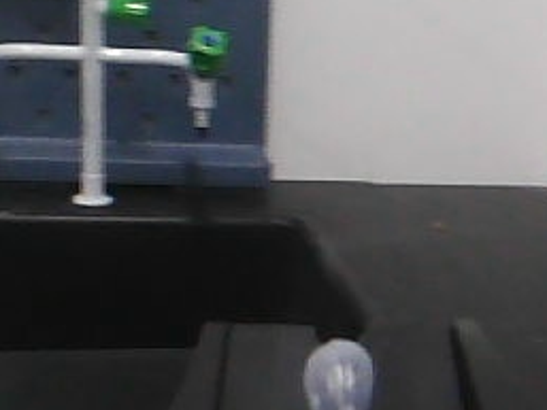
Prompt: The black sink @ (43,279) or the spot at pixel (479,39): which one is farther away from the camera?
Response: The spot at pixel (479,39), I'd say.

Prompt: How far off is the spot at pixel (318,158) from the black sink @ (43,279)?
Response: Close to 0.46 metres.

Prompt: The spot at pixel (241,360) or the spot at pixel (418,194), which one's closer?
Response: The spot at pixel (241,360), I think.

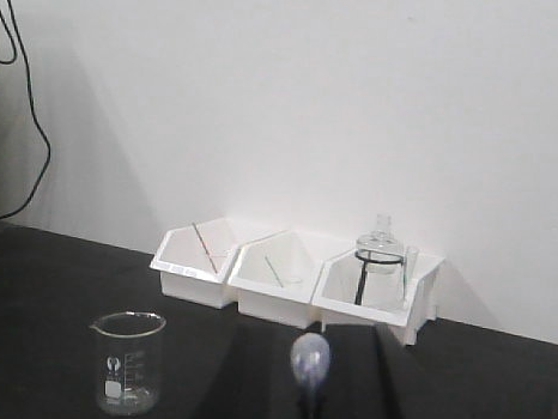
Prompt: The dropper @ (310,362) or the spot at pixel (86,129): which one is farther away from the camera?
Response: The spot at pixel (86,129), I'd say.

Prompt: How far off is the spot at pixel (485,278) from the dropper @ (310,362)?
Response: Close to 0.98 metres.

Prompt: The spot at pixel (16,362) or the spot at pixel (438,213), which one's closer?
Response: The spot at pixel (16,362), I think.

